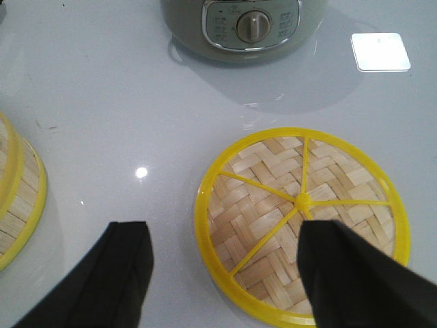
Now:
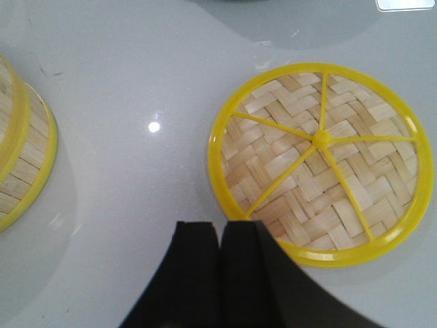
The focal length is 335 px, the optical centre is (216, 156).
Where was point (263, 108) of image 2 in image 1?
[249, 168]
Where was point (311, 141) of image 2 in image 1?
[293, 203]
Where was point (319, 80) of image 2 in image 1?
[301, 144]
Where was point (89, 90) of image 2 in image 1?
[82, 144]
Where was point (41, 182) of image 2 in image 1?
[26, 235]
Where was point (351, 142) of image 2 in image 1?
[331, 205]
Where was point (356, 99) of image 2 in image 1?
[335, 163]
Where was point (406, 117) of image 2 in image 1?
[382, 182]
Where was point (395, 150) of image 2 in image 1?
[373, 214]
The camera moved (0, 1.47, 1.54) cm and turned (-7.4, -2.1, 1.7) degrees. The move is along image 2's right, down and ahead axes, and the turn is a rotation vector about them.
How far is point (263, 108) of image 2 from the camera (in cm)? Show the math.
Same point in image 1: (249, 168)
Lens distortion: small
With the camera's turn undone = (249, 168) rotated by (7.4, 2.1, -1.7) degrees = (261, 123)
Disparity in y = 123 − 108 = 15 px
Pixels from centre = 123 − 156 = -33 px
Depth = (focal length × move down − pixels from centre × move ahead) ÷ disparity = (335 × 1.47 − (-33) × 1.54) ÷ 15 = (492.45 − (-50.82)) ÷ 15 = 543.27 ÷ 15 = 36.2 cm
